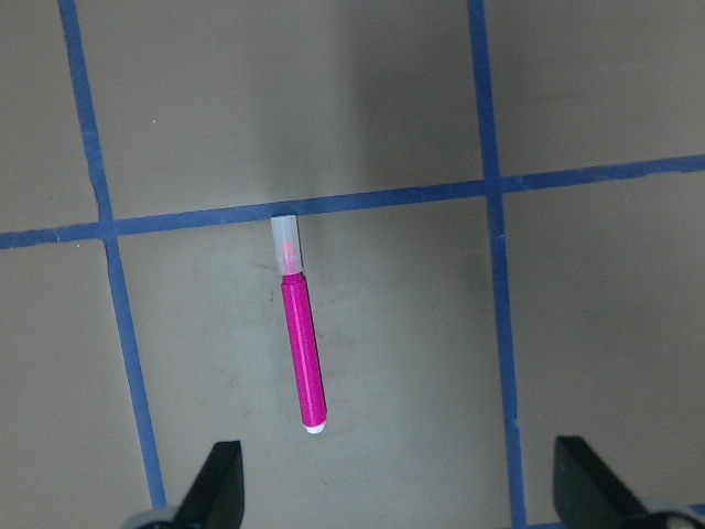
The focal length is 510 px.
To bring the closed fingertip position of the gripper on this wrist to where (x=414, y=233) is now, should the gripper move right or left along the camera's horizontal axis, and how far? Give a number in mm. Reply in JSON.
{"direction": "right", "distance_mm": 24}

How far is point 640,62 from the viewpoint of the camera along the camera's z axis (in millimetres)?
306

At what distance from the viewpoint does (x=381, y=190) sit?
1.025 ft

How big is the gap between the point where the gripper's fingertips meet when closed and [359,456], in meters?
0.193

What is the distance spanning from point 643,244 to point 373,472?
22.9 centimetres

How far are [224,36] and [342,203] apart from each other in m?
0.118

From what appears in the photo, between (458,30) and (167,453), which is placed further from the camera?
(167,453)

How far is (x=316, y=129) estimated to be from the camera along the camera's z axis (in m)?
0.306

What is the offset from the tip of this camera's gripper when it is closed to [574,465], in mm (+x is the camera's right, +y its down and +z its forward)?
(44, -6, -29)

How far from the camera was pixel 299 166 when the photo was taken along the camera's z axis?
0.309 m

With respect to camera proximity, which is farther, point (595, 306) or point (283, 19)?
point (595, 306)

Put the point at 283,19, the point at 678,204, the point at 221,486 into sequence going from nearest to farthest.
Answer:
the point at 221,486, the point at 283,19, the point at 678,204

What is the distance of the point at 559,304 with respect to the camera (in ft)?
1.076

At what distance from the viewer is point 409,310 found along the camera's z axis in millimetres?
325

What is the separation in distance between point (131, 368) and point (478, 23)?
300 mm

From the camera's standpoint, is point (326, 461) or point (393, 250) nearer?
point (393, 250)

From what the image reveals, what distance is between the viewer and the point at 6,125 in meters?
0.300

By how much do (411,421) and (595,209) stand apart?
179 millimetres

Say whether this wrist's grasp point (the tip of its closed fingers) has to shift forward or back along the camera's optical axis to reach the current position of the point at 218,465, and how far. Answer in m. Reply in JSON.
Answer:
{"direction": "back", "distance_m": 0.031}

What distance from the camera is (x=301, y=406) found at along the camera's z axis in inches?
12.73

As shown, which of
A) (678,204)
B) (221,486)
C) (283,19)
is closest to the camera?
(221,486)

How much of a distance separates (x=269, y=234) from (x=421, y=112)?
11.8cm

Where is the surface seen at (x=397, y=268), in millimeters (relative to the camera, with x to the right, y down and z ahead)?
(26, 1, 321)

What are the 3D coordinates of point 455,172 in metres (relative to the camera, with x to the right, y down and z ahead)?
(0.061, -0.058, 0.312)

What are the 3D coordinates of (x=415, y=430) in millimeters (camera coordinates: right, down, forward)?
(40, 108, 338)

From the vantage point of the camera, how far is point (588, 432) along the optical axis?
34.2 cm

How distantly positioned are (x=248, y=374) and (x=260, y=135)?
0.492 ft
